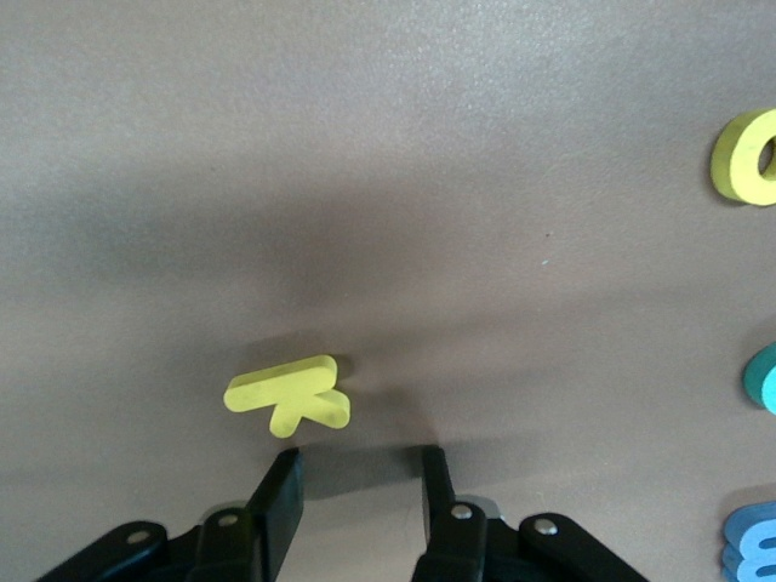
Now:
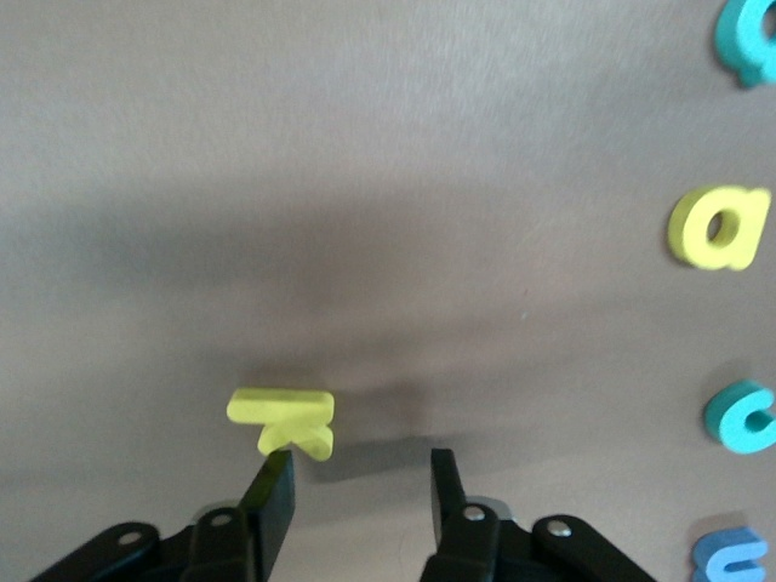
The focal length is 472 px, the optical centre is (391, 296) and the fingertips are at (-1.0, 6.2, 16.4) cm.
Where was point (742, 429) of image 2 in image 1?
out of view
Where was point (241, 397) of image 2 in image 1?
[239, 383]
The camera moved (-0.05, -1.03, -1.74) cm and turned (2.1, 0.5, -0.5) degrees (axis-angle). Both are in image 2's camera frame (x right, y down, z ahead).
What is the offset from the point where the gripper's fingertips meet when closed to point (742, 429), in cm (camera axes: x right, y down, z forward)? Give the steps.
In image 1: out of view, so can't triangulate
Depth ≈ 16.3 cm
Right of the camera ≈ 12.3 cm
Down from the camera ≈ 4.7 cm
Offset = (right, down, depth) - fingertips = (12.3, 4.7, 16.3) - (-1.0, 6.2, 16.4) = (13.3, -1.5, -0.1) cm
Would the fingertips close on that exact spot? no
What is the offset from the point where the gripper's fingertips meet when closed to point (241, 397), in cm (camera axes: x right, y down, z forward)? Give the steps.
In image 1: (239, 383)
Lens distortion: small
With the camera's turn undone = (239, 383) rotated by (-2.1, -0.5, 0.5) degrees = (232, 400)
Parallax in x = 232 - 241 = -9 px, too small to triangulate
Depth ≈ 15.0 cm
Right of the camera = (x - centre x) · depth / focal length = (241 - 391) · 15.0 / 472 = -4.8 cm
Down from the camera = (y - centre y) · depth / focal length = (397 - 296) · 15.0 / 472 = 3.2 cm
Offset = (right, down, depth) - fingertips = (-4.8, 3.2, 15.0) - (-1.0, 6.2, 16.4) = (-3.8, -3.0, -1.4) cm
Would the fingertips close on that exact spot? no
